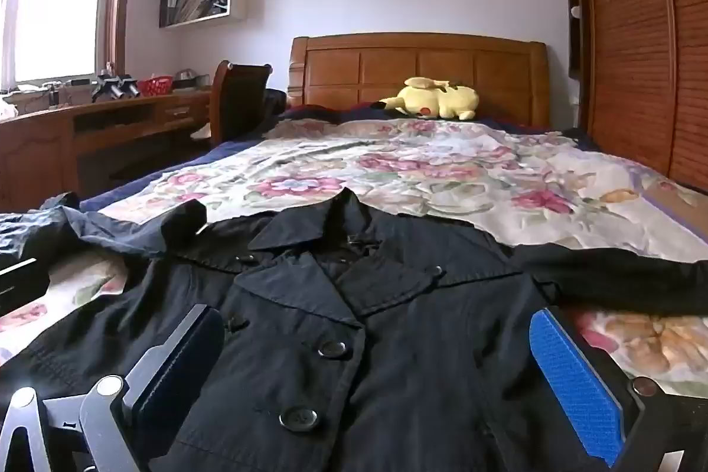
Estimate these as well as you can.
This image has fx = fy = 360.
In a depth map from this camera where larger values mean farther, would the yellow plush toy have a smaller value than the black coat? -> no
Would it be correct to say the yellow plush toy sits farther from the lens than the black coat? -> yes
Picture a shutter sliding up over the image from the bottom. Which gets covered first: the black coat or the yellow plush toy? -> the black coat
